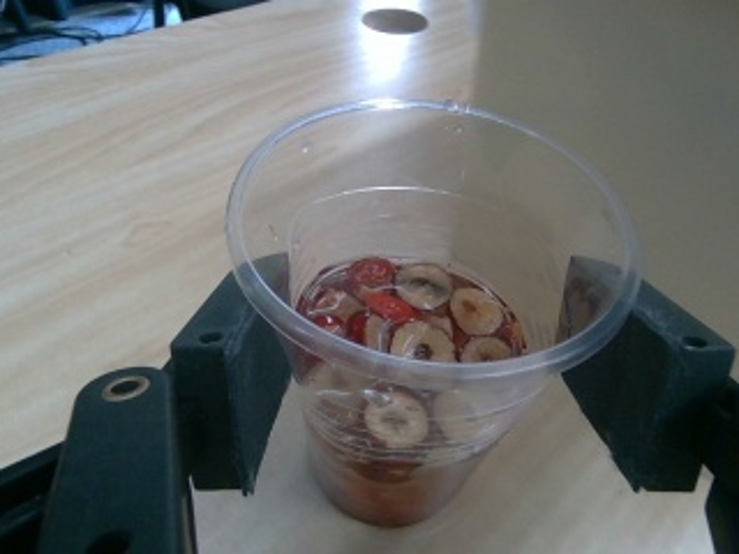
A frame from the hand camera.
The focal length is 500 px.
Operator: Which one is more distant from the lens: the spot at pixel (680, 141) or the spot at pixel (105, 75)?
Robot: I'd go with the spot at pixel (105, 75).
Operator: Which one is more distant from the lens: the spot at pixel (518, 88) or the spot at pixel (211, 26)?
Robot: I'd go with the spot at pixel (211, 26).
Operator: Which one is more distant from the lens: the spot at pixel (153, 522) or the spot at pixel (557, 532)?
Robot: I'd go with the spot at pixel (557, 532).
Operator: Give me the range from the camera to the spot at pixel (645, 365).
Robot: The spot at pixel (645, 365) sits about 3.0 inches away.
